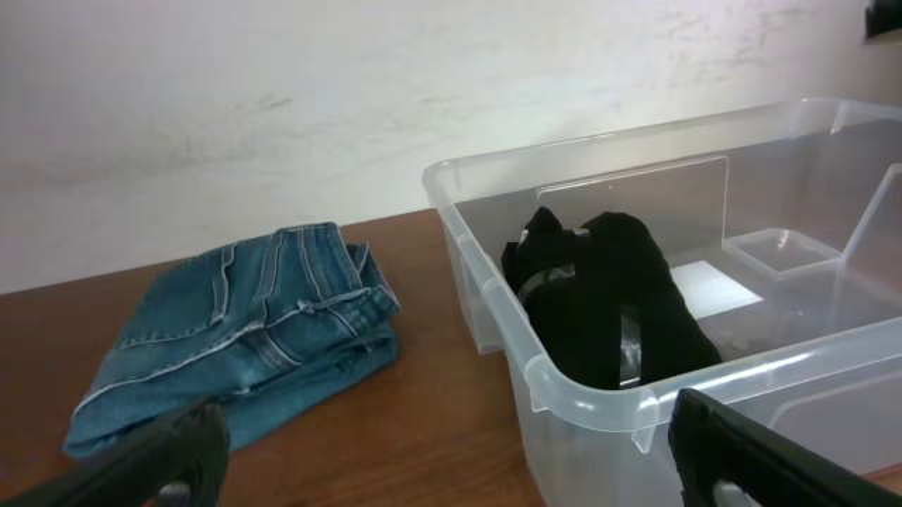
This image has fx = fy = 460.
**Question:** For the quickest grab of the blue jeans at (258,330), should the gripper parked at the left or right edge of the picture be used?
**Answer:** left

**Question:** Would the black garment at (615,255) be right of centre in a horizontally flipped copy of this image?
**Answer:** no

